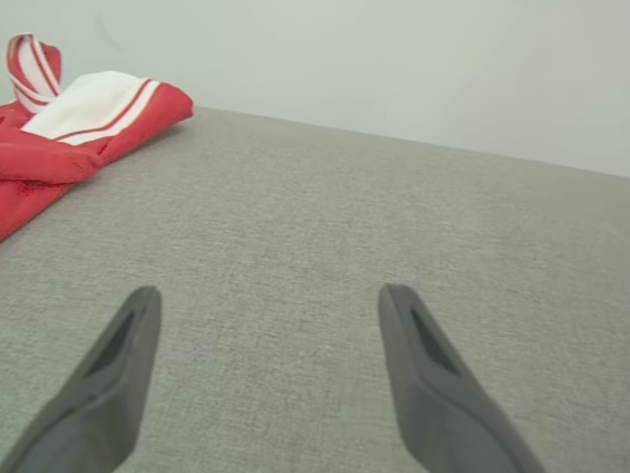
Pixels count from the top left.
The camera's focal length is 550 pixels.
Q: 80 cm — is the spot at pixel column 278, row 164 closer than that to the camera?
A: Yes
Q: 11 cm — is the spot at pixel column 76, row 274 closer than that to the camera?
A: No
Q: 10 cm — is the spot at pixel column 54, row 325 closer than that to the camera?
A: No
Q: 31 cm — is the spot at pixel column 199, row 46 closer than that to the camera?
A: No
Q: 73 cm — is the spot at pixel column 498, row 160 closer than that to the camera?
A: Yes
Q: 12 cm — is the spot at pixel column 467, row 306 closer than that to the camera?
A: No
